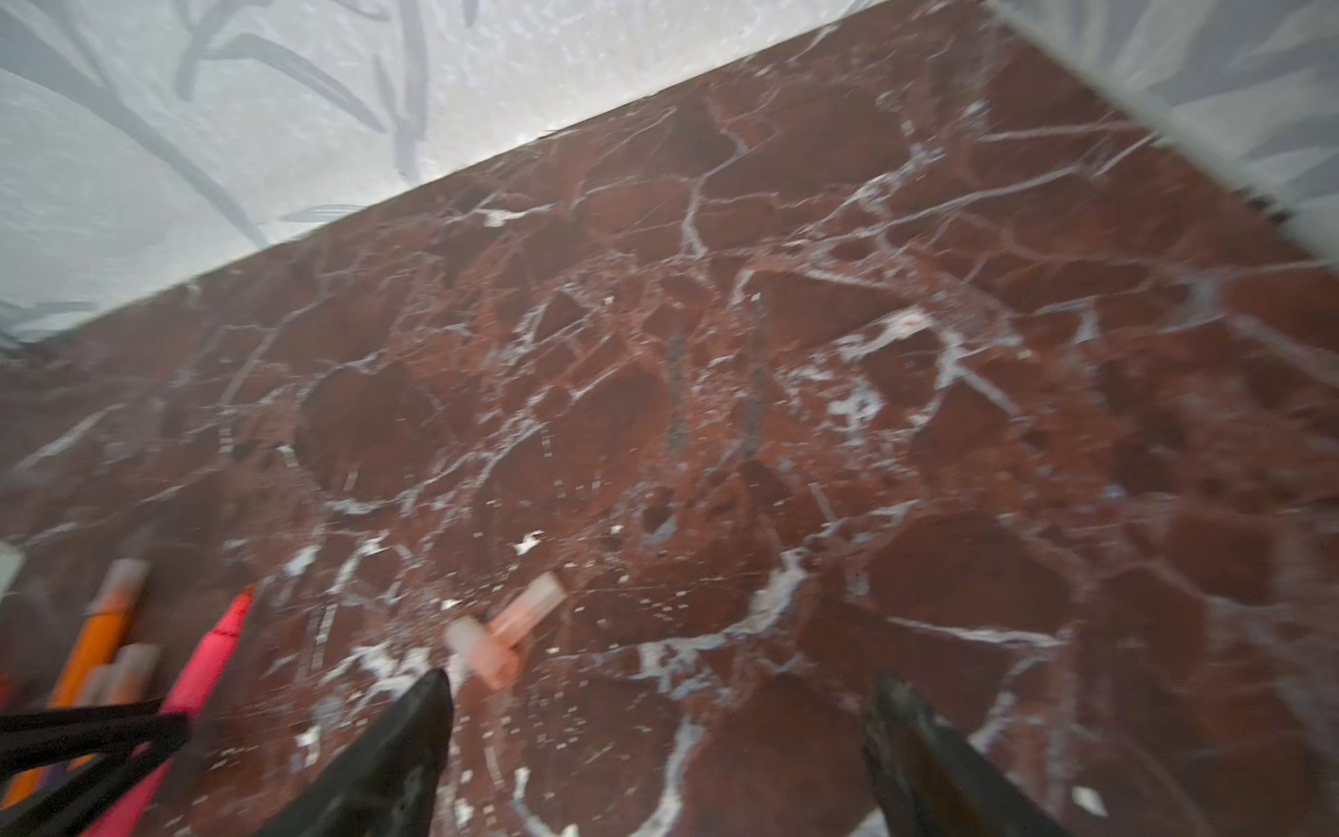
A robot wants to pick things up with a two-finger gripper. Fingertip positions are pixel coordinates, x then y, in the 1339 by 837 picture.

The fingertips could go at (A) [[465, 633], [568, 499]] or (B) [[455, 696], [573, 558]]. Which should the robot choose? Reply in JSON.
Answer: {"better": "B", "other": "finger_hits_object"}

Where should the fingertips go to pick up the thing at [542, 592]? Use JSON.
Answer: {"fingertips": [[489, 592], [546, 657]]}

